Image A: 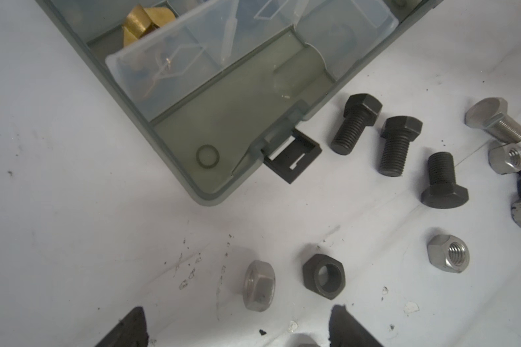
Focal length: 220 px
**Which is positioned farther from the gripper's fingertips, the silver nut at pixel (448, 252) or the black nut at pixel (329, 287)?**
the silver nut

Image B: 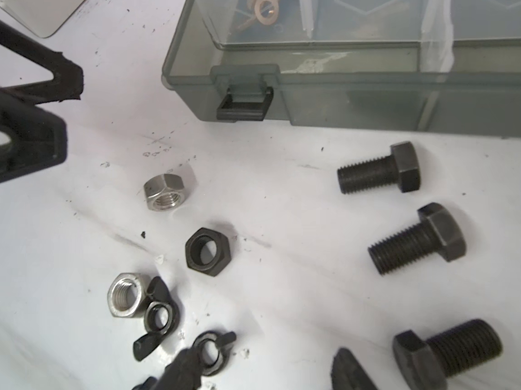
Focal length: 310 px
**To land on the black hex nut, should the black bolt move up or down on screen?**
down

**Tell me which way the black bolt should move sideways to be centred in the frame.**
left

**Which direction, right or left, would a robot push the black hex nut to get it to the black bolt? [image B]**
right

